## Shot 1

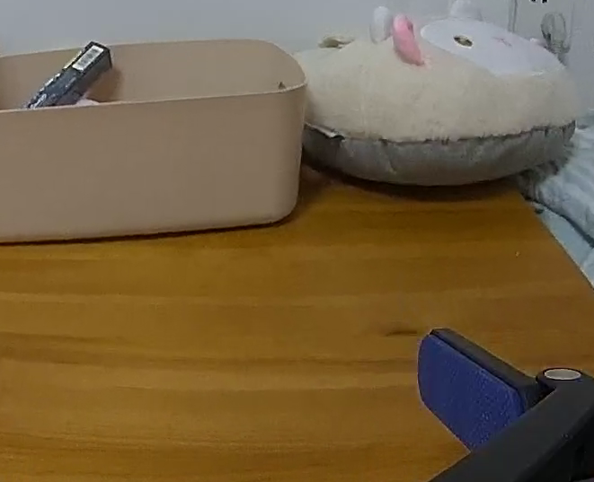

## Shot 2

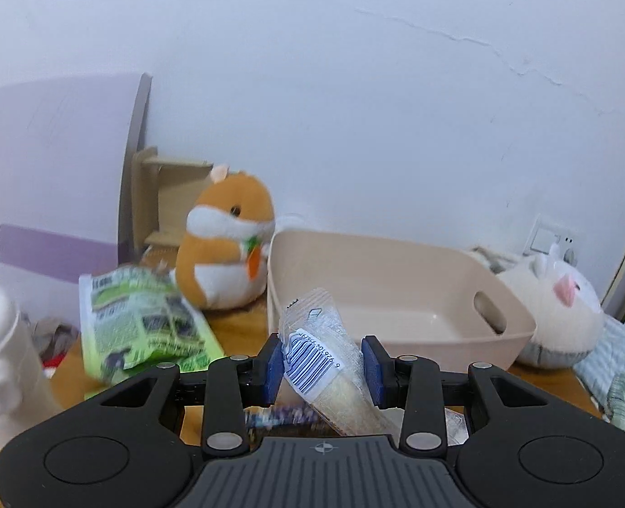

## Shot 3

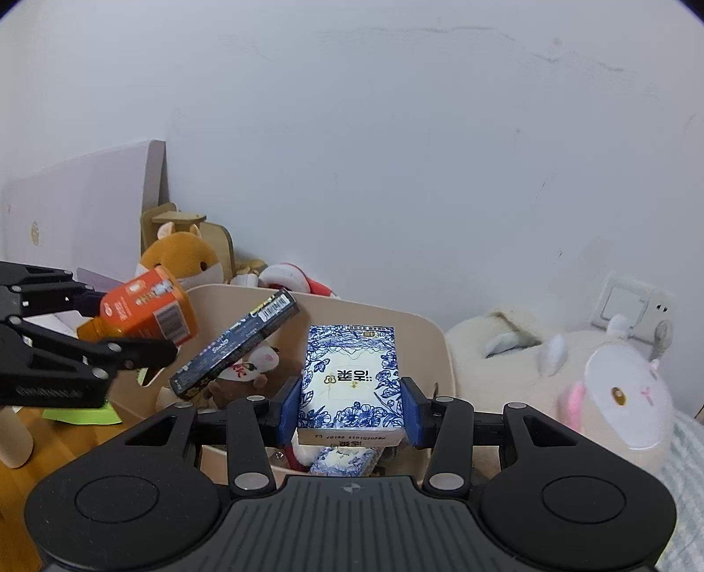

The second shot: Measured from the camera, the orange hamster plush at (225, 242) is 37.1 centimetres away.
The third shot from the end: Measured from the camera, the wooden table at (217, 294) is 46.3 centimetres away.
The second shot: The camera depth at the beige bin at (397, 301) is 48.9 centimetres.
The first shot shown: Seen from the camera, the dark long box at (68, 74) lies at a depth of 59.5 centimetres.
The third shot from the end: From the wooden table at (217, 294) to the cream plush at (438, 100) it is 23.9 centimetres.
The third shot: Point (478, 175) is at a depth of 39.4 centimetres.
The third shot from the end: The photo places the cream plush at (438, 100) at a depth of 53.5 centimetres.
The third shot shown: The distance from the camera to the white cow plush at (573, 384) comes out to 19.1 centimetres.
